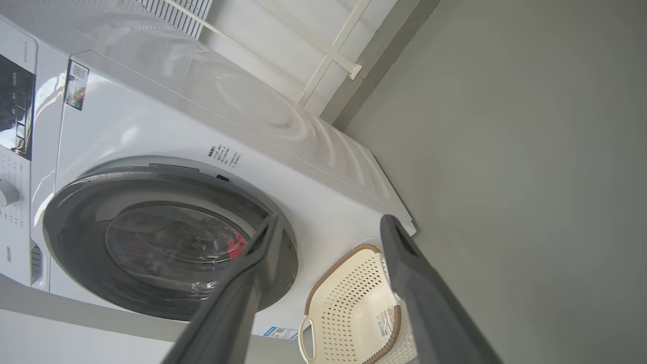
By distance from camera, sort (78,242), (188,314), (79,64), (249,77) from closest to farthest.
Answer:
(79,64), (78,242), (188,314), (249,77)

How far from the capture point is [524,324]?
1.259ft

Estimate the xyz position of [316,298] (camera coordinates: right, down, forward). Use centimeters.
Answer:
(-1.4, 26.0, 67.4)

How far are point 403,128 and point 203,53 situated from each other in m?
0.640

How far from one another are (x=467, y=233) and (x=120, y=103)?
2.166 feet

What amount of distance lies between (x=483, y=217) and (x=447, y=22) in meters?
0.785

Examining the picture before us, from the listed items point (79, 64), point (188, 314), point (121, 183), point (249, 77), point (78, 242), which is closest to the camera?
point (79, 64)

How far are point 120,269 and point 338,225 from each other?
19.81 inches

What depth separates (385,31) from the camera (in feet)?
3.734

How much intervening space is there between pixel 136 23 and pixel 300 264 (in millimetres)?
632

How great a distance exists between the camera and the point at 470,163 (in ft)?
1.909

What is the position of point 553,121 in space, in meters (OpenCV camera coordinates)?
(0.449, -0.158, 0.459)

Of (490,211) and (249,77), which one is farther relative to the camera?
(249,77)

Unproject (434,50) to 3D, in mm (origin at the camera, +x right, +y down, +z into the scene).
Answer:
(409, -548, 877)

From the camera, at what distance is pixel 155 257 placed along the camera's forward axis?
618mm

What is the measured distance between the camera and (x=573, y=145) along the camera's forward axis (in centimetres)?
41.5

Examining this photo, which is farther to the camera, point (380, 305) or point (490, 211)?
point (380, 305)

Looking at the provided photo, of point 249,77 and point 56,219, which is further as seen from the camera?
point 249,77

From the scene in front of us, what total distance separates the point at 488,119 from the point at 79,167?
0.838 meters

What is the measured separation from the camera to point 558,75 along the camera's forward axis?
0.479 metres

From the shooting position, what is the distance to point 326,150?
25.36 inches

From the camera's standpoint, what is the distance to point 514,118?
1.735ft

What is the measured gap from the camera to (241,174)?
1.466 feet
